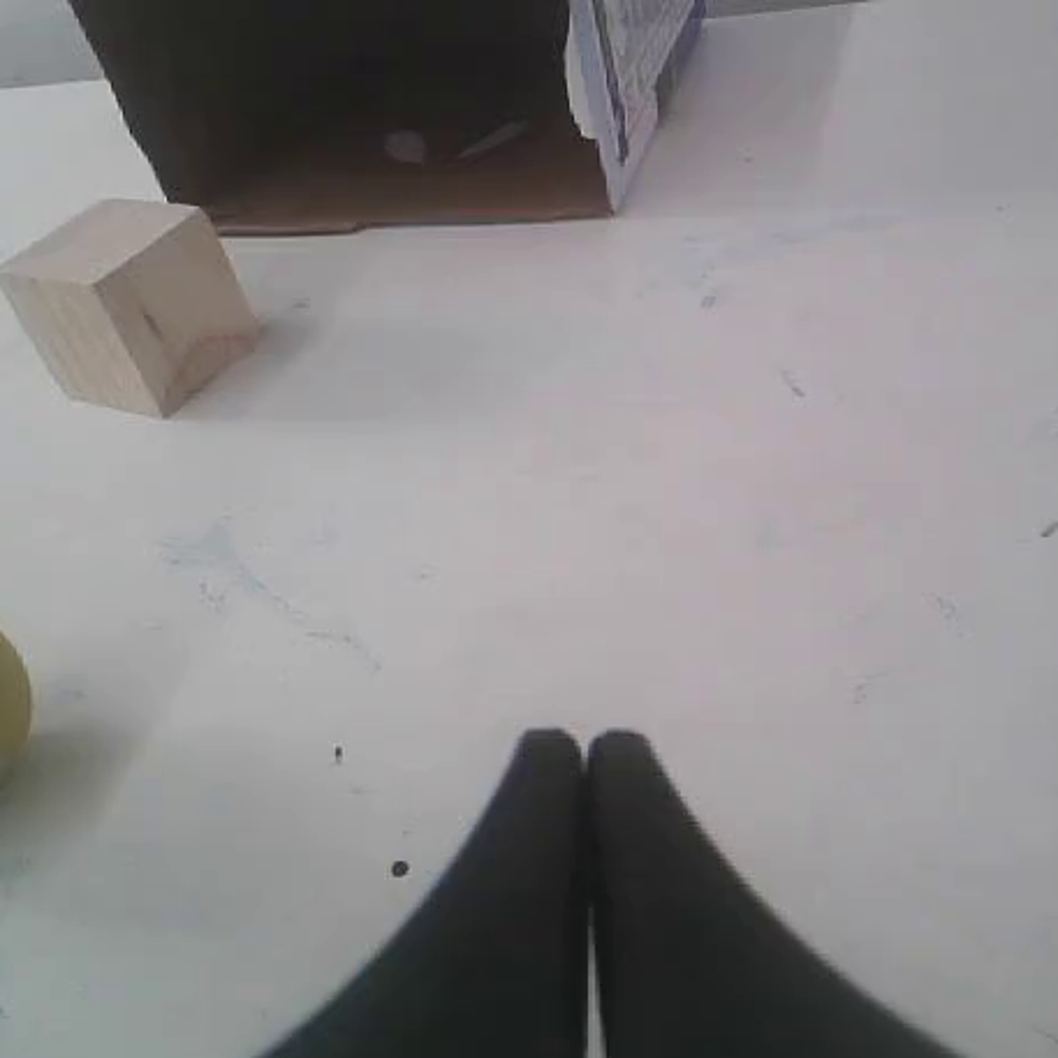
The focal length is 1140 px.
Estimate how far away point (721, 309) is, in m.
0.46
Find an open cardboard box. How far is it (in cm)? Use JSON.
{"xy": [373, 105], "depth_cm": 67.2}
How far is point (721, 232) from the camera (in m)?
0.51
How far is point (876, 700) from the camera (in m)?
0.30
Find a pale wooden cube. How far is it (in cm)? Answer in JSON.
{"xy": [126, 304], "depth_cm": 43.6}
